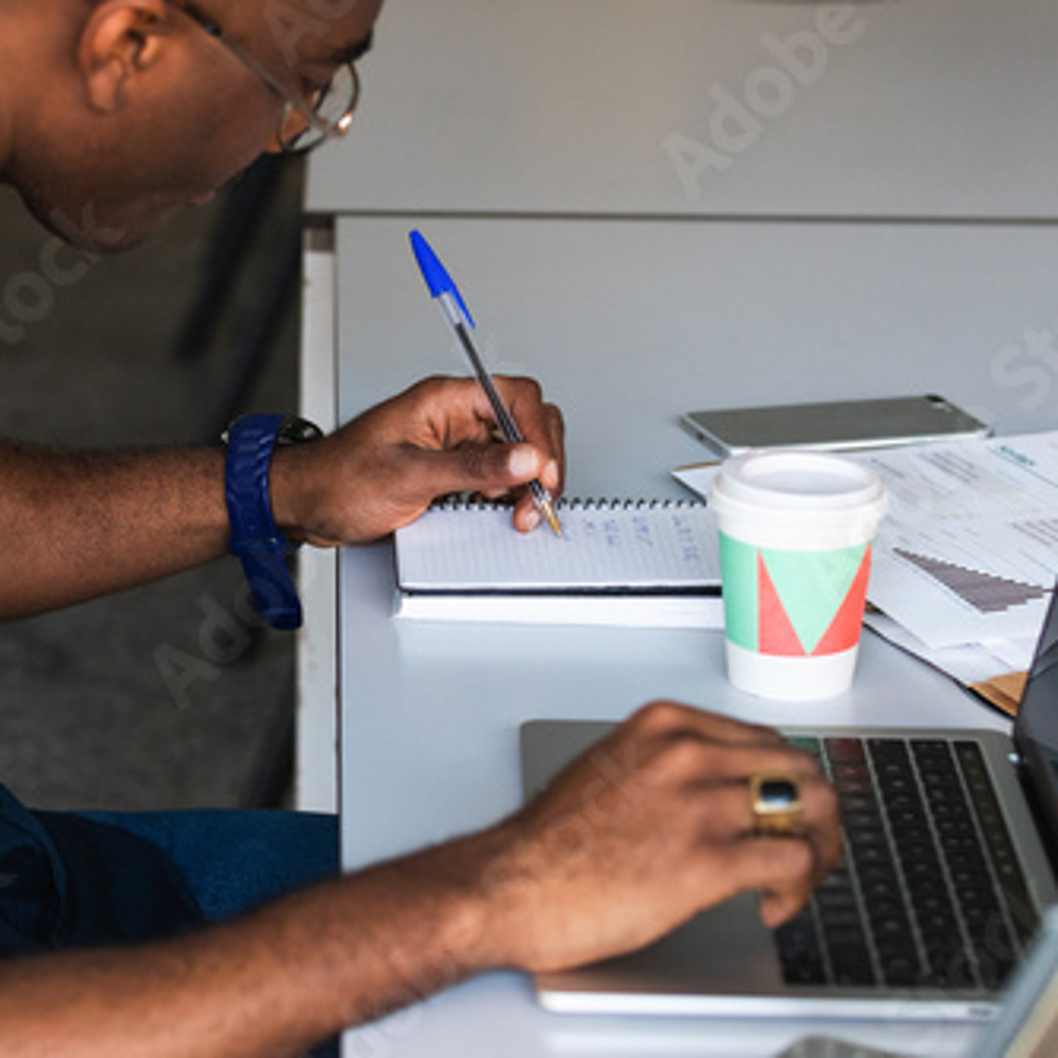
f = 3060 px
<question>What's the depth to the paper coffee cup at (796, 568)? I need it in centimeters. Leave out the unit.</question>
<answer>130.4</answer>
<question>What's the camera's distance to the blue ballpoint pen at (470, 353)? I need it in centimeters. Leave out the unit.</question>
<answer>149.0</answer>
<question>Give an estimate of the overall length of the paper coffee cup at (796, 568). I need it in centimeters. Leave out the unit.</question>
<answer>10.6</answer>
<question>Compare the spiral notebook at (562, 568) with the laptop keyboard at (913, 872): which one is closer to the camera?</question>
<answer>laptop keyboard</answer>
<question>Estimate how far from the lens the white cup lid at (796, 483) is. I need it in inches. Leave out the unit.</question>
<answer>51.8</answer>
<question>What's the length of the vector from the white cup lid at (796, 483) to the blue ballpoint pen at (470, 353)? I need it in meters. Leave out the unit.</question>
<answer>0.230</answer>
